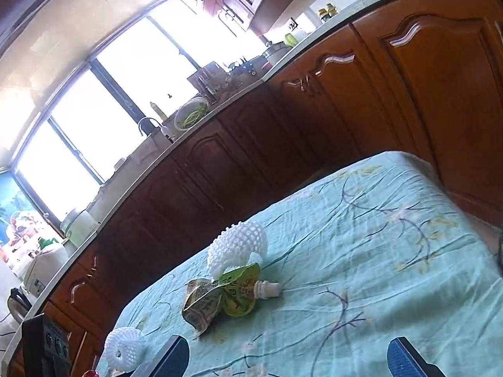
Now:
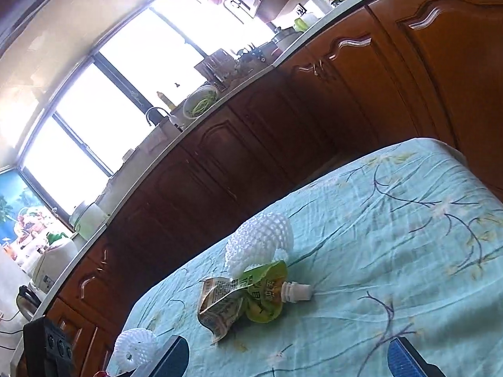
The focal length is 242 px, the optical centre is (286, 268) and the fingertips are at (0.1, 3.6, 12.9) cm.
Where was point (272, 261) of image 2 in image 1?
[247, 263]
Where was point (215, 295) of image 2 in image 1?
[197, 294]
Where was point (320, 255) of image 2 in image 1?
[290, 259]
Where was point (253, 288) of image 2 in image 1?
[230, 286]
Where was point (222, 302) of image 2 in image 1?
[203, 300]
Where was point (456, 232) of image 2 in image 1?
[408, 234]
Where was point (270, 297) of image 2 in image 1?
[245, 294]
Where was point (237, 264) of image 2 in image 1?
[217, 266]
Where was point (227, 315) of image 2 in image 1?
[208, 311]
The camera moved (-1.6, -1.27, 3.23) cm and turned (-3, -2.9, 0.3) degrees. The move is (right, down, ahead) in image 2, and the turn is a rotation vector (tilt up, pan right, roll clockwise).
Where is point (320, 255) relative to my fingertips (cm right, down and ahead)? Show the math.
In image 1: (290, 259)
Lens distortion: small
With the camera's turn undone = (290, 259) rotated by (3, 2.9, -0.3) degrees = (302, 246)
Parallax in x = 302 - 320 = -18 px
Pixels from centre = 302 - 286 = 16 px
Depth = (focal length * move right - pixels from centre * move ahead) / parallax = (242 * (-1.6) - 16 * 3.23) / (-18) = (-387.2 - 51.68) / (-18) = -438.88 / (-18) = 24.4 cm
Right of the camera = (x - centre x) * depth / focal length = (320 - 286) * 24.4 / 242 = 3.4 cm
Down from the camera = (y - centre y) * depth / focal length = (255 - 268) * 24.4 / 242 = -1.3 cm
From the fingertips = (right, down, depth) - fingertips = (3.4, -1.3, 24.4) - (0.1, 3.6, 12.9) = (3.3, -4.9, 11.5) cm
Is that point where the fingertips would close? no
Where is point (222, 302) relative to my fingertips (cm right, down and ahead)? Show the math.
In image 1: (203, 300)
Lens distortion: small
With the camera's turn undone = (203, 300) rotated by (3, 2.9, -0.3) degrees = (217, 287)
Parallax in y = 287 - 302 = -15 px
Pixels from centre = 287 - 268 = 19 px
Depth = (focal length * move down - pixels from centre * move ahead) / parallax = (242 * (-1.27) - 19 * 3.23) / (-15) = (-307.34 - 61.37) / (-15) = -368.71 / (-15) = 24.6 cm
Right of the camera ~ -6.7 cm
Down from the camera ~ 3.6 cm
From the fingertips = (right, down, depth) - fingertips = (-6.7, 3.6, 24.6) - (0.1, 3.6, 12.9) = (-6.8, 0.0, 11.7) cm
Is that point where the fingertips would close? no
